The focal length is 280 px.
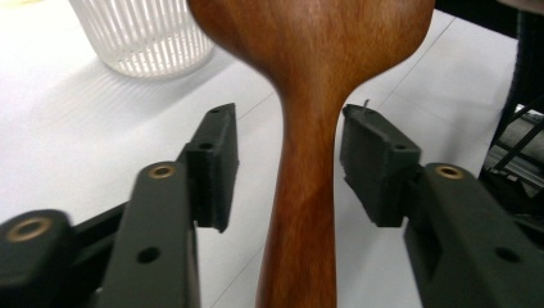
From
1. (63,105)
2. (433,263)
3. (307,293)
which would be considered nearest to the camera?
(433,263)

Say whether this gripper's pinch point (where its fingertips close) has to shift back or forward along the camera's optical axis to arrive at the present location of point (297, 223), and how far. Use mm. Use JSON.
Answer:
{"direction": "back", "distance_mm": 17}

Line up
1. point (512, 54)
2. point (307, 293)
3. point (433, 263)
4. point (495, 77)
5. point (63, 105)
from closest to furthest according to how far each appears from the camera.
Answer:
1. point (433, 263)
2. point (307, 293)
3. point (63, 105)
4. point (495, 77)
5. point (512, 54)

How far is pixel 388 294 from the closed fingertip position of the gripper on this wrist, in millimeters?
143

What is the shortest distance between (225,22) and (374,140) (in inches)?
2.75

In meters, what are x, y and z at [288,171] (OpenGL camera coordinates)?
(0.005, -0.006, -0.096)

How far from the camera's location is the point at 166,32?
241mm

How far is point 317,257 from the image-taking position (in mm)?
98

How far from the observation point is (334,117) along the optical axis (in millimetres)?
101

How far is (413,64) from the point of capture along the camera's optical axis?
347 mm

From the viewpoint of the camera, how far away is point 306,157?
0.315 ft

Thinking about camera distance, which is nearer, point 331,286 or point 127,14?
point 331,286

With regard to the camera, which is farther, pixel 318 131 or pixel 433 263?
pixel 318 131

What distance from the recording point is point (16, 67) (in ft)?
0.87

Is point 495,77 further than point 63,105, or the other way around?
point 495,77

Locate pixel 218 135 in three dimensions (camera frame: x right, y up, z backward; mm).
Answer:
(-17, 6, -90)

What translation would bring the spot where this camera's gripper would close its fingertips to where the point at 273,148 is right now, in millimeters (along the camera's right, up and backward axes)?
(-3, 1, -137)

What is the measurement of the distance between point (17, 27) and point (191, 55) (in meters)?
0.20

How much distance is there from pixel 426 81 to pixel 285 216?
31.7cm

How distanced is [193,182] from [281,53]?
0.178ft

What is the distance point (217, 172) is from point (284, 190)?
0.03m

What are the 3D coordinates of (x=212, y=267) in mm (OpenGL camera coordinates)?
(-39, -74, -181)

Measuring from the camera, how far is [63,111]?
24.2cm

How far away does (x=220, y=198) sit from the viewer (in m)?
0.09

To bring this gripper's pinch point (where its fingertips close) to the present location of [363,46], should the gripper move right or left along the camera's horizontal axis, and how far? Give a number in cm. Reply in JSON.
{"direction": "right", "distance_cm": 2.9}

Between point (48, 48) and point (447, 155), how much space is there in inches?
16.36

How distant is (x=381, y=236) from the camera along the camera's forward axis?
0.680 ft
